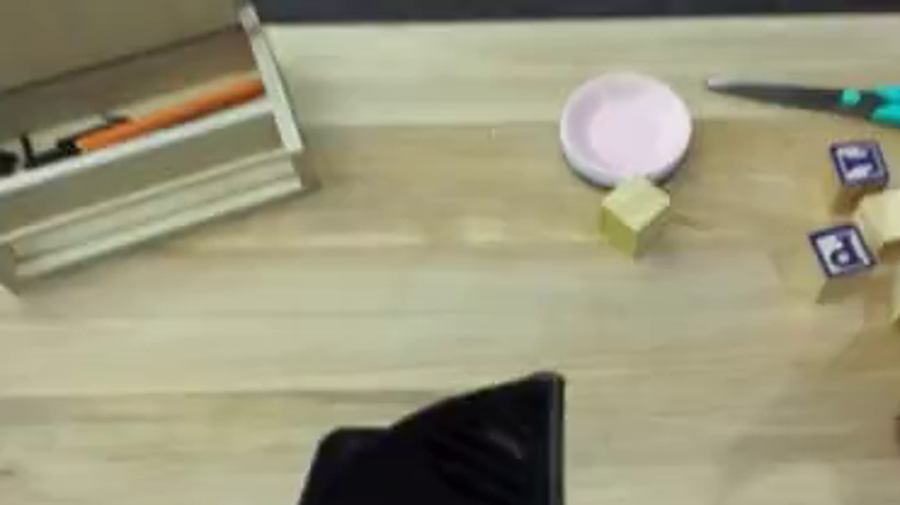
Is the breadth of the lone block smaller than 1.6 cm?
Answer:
No.
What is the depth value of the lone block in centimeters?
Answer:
49.9 cm.
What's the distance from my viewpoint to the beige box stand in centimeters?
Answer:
53.6 cm.
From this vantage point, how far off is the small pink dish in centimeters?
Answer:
55.9 cm.
